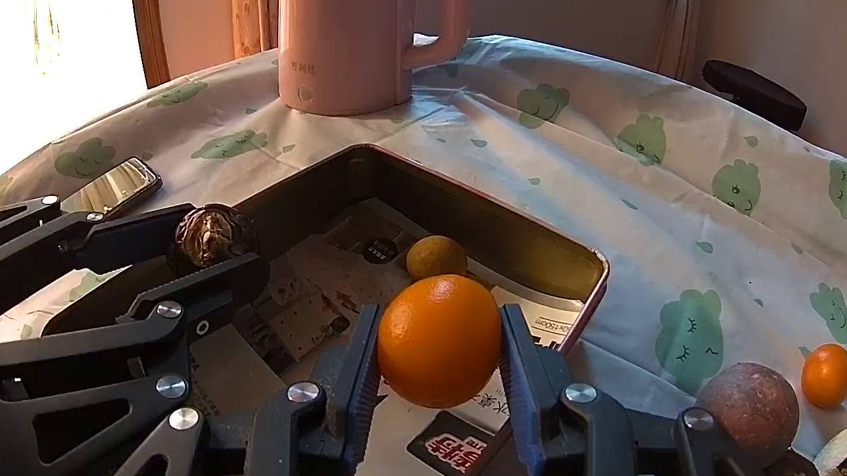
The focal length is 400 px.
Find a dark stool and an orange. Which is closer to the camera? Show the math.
Dark stool: pixel (752, 91), depth ≈ 135.9 cm
Orange: pixel (438, 331), depth ≈ 9.7 cm
Compare the depths: 9.7 < 135.9
Closer to the camera: orange
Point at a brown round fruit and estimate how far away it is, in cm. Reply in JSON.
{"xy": [752, 400], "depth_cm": 10.0}
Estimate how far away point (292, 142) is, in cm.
30.9
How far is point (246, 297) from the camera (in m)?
0.124
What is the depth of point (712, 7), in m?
1.747
